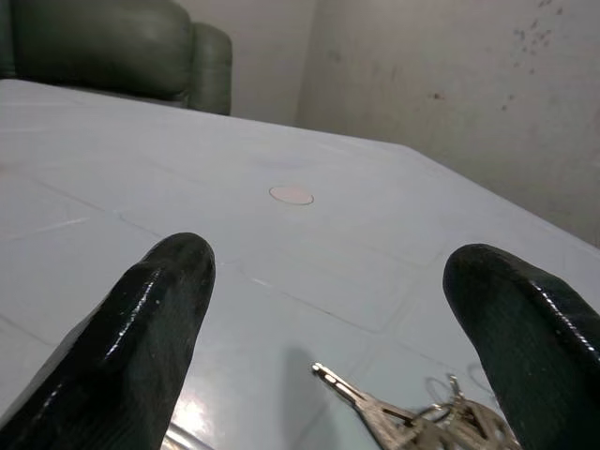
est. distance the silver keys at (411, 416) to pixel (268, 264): 14.2 centimeters
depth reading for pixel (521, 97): 77.7 centimeters
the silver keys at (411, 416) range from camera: 18.6 centimeters
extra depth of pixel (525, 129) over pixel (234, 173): 32.9 centimeters
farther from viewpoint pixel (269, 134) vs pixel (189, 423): Pixel (269, 134)
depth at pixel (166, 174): 39.7 centimeters
